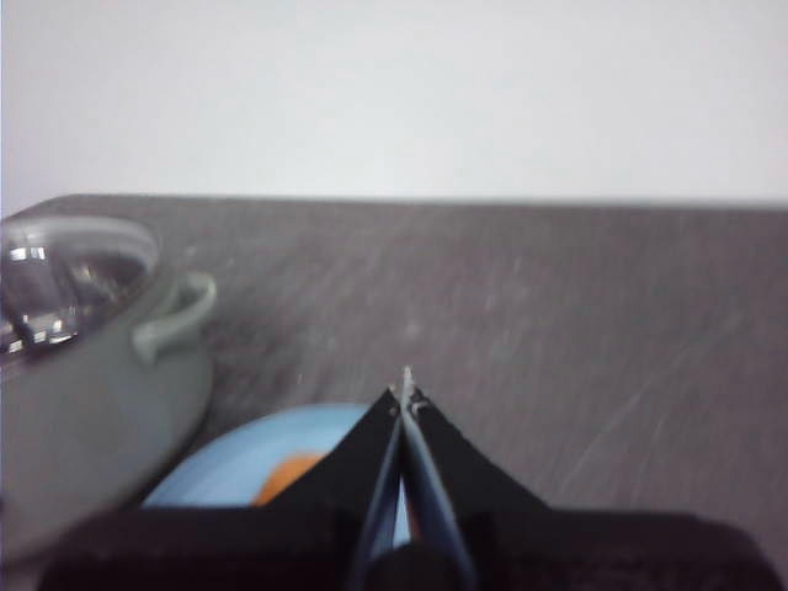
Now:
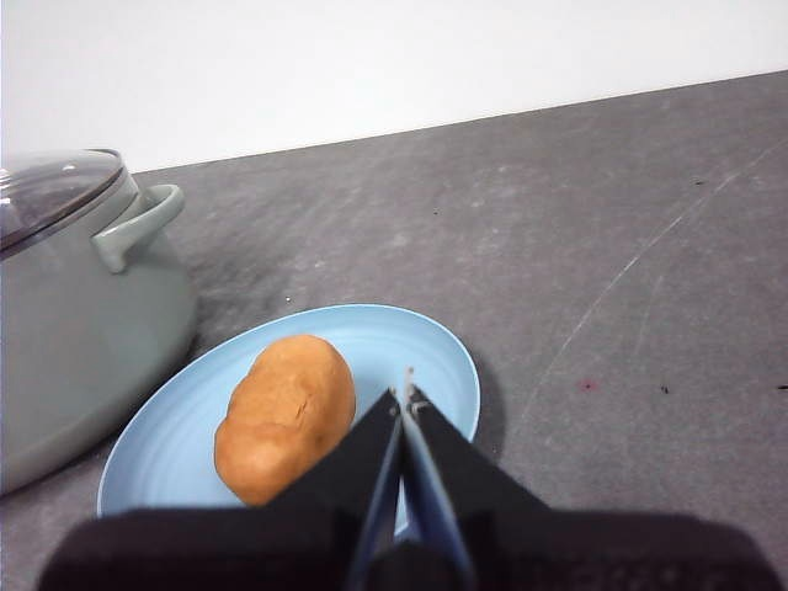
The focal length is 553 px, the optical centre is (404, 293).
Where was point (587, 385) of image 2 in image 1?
hidden
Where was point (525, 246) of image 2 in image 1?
[534, 360]
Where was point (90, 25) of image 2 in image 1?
[135, 54]
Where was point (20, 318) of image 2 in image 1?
[55, 404]
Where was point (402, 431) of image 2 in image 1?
on the gripper
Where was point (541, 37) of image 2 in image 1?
[568, 137]
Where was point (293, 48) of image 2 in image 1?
[330, 108]
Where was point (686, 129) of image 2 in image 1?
[696, 254]
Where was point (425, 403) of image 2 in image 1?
on the gripper
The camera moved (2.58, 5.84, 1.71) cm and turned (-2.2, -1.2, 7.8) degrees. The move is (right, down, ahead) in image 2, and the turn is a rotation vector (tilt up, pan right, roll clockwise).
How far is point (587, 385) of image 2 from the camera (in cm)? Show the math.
Match in image 1: hidden, so can't triangulate
Depth by eye ≈ 29.8 cm
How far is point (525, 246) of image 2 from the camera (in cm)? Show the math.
Match in image 1: (534, 360)
Lens distortion: small
Corrected for the turn = (534, 360) rotated by (2.2, 1.2, -7.8) degrees = (552, 320)
Shift in y = 320 − 246 = 74 px
Pixels from centre = 320 − 293 = 27 px
Depth = (focal length × move down − pixels from centre × move ahead) ÷ shift = (553 × 5.84 − 27 × 1.71) ÷ 74 = (3229.52 − 46.17) ÷ 74 = 3183.35 ÷ 74 = 43.0 cm
